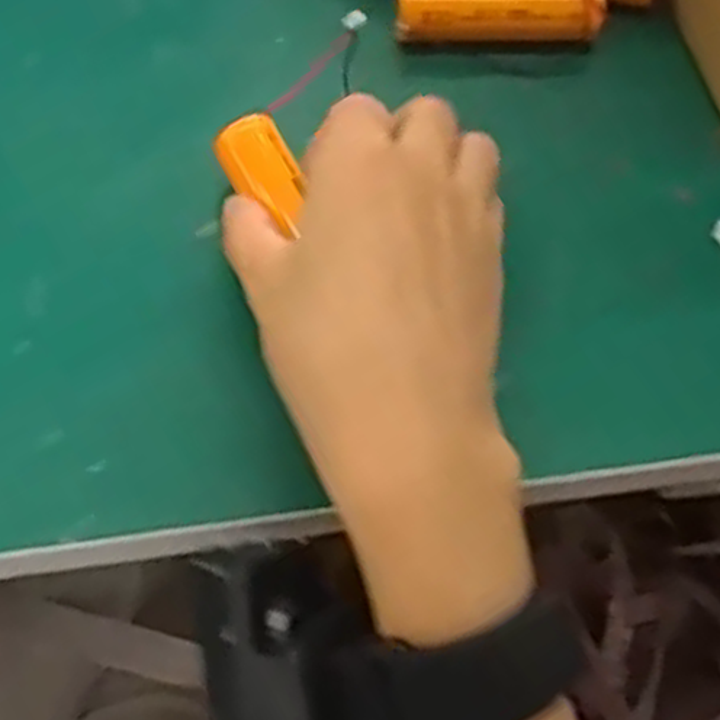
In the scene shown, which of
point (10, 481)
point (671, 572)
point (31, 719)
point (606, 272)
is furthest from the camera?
point (671, 572)

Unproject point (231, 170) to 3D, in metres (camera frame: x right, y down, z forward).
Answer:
(-0.040, -0.060, 0.328)

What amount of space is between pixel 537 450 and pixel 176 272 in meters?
0.12

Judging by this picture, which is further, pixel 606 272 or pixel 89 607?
pixel 89 607

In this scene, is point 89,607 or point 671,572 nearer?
point 89,607

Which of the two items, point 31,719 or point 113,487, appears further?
point 31,719

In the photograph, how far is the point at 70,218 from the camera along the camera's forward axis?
343 millimetres

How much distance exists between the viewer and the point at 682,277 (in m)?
0.35

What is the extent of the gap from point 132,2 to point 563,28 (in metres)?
0.16

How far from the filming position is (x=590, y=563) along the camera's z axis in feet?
2.70

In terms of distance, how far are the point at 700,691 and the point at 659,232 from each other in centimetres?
55.2

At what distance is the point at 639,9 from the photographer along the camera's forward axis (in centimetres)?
38.9

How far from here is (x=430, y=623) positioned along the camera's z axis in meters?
0.25

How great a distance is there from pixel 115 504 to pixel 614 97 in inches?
8.66

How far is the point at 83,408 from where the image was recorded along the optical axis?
1.028 feet

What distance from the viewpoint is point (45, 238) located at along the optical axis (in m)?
0.34

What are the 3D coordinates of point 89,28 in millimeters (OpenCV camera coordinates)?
(-98, -120, 370)

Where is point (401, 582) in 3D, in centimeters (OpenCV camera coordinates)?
(0.9, 5.1, 25.1)

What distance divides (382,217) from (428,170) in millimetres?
29

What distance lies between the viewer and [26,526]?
29.6 cm

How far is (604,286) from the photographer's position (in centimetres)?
34.4

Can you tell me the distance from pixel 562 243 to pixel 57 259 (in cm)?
16.4

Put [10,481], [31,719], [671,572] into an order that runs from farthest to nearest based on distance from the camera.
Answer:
1. [671,572]
2. [31,719]
3. [10,481]
